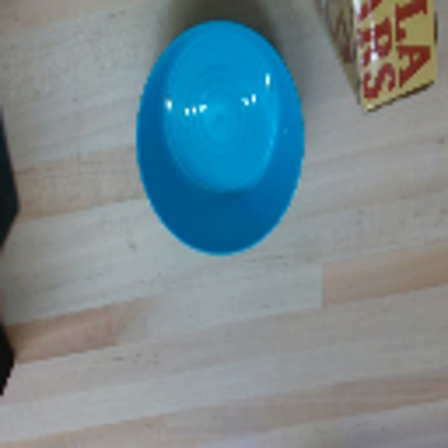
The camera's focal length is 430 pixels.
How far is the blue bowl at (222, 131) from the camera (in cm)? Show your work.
Actual size ≈ 12.1 cm
Edges: (138, 138), (302, 138)
Apparent size = 302 − 138 = 164 px
Depth = focal length × actual size ÷ apparent size = 430 × 12.1 ÷ 164 = 31.7 cm
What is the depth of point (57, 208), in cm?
36.4
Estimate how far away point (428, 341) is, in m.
0.401
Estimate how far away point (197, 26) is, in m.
0.300
